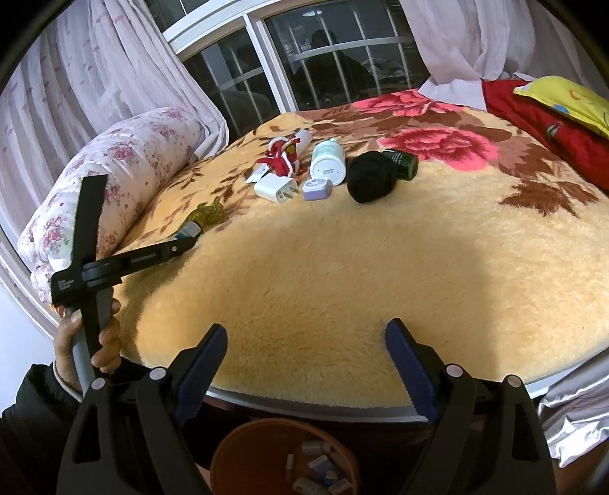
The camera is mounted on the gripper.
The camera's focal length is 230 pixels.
- Point to a bottle, then give the depth in m.
- (x=189, y=229), 0.26 meters
- Locate a brown trash bin with one point.
- (x=244, y=438)
